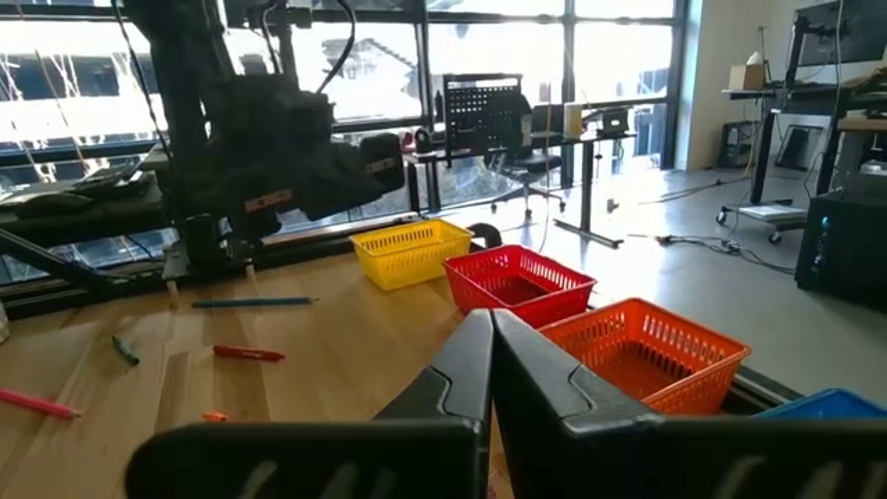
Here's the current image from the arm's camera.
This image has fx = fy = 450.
[request] Rotate the picture 90 degrees anticlockwise: which edge, bottom or top, is the blue bin at (833, 404) now closer to?
[reply] Top
[request] If the orange bin at (663, 358) were shoved to the right across the picture, would it head toward the middle or the edge?
[reply] The edge
